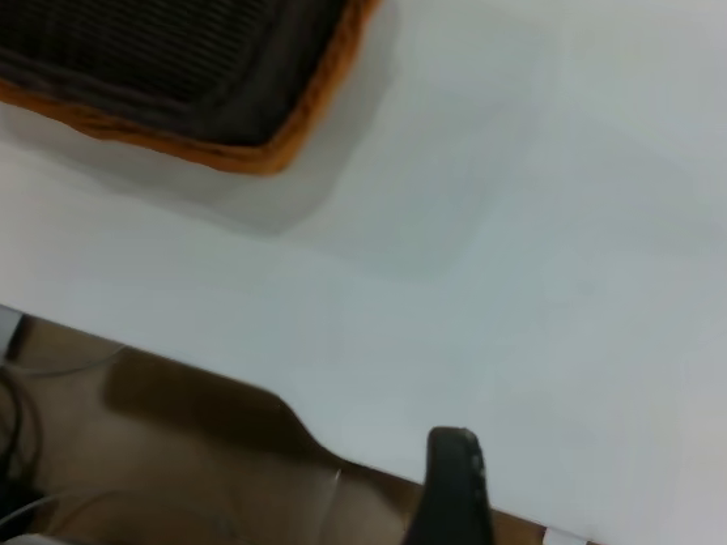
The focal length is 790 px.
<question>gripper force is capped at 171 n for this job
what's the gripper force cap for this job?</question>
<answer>the gripper force is capped at 171 n.</answer>
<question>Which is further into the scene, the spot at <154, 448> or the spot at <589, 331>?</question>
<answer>I think the spot at <154, 448>.</answer>
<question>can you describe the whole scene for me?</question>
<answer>a plain white table surface fills most of the view, with a dark, ribbed, basket-like item with an orange-brown edge partly visible at the top left. below the table's edge there's a brownish floor with some cables on the left. a dark, blurry gripper part pokes in from the bottom.</answer>
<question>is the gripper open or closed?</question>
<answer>can't tell from this view</answer>
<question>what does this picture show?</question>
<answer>it's a view looking down at a white tabletop with part of a dark basket-like thing with an orange-brown rim in the top left corner.</answer>
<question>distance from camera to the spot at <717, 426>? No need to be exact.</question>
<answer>About 47cm.</answer>
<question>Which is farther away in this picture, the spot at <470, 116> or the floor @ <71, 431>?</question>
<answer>It would be the floor @ <71, 431>.</answer>
